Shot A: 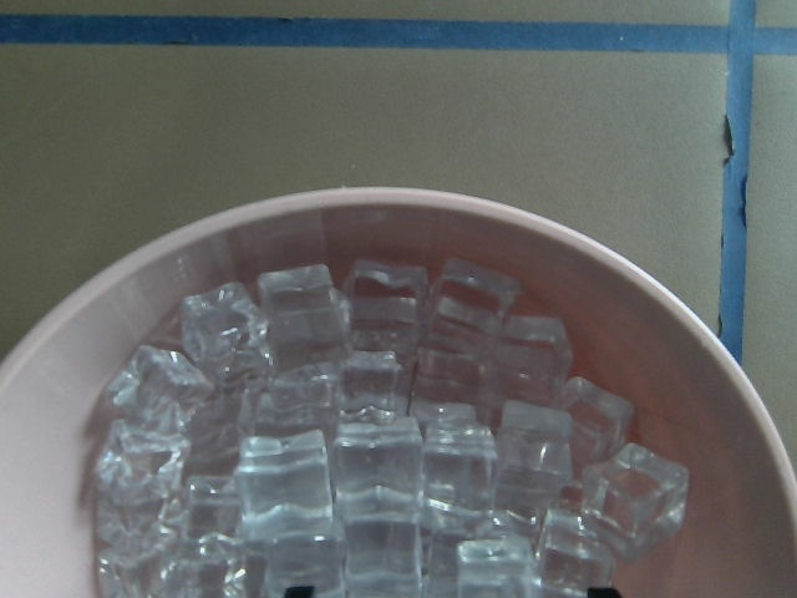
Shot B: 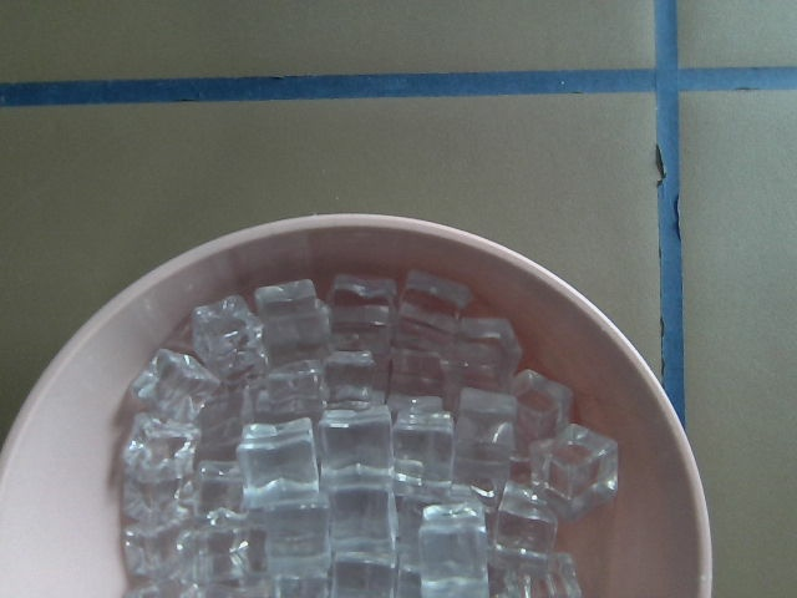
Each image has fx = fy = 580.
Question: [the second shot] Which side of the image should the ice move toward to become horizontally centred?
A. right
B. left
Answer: A

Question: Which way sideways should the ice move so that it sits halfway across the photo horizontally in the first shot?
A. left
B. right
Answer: A

